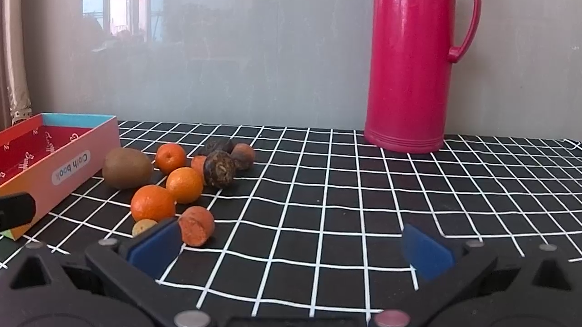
(1) At a 60 millimetres opening, is the dark round fruit near 219,167 too wide for the gripper fingers? Write 1 for yes and 0 for no.
Solution: 0
(2) Toward the box near 52,163, how far does the pink thermos jug near 414,54 need to go in each camera direction: left/right, up/down, forward/back? (Unit: mm) Positive means right and down and forward.
Solution: -428, +146, -150
(3) In the picture, would the box near 52,163 be moved right or left to get to the dark round fruit near 219,167?
Solution: right
(4) With respect to the image's vertical axis, is the dark round fruit near 219,167 displaced down or up from the pink thermos jug?
Solution: down
